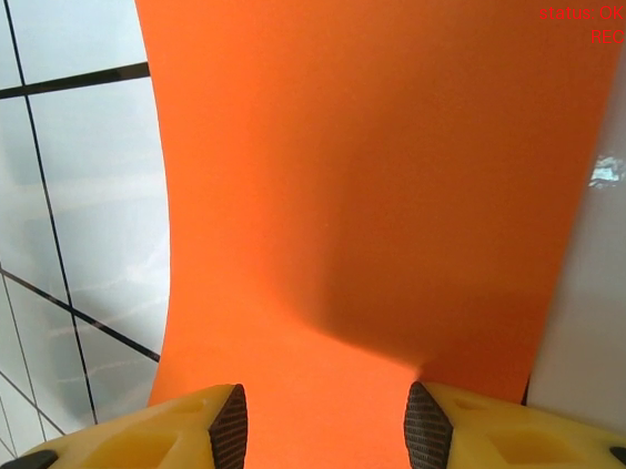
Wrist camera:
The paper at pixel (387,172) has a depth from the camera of 3.3 in.
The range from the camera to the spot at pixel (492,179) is 2.8 in.
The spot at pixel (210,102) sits 4.4 in from the camera.
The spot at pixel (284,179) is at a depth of 3.9 in.
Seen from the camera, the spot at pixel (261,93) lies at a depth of 3.9 in.
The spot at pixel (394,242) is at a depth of 3.4 in.
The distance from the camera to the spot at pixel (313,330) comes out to 4.2 in.
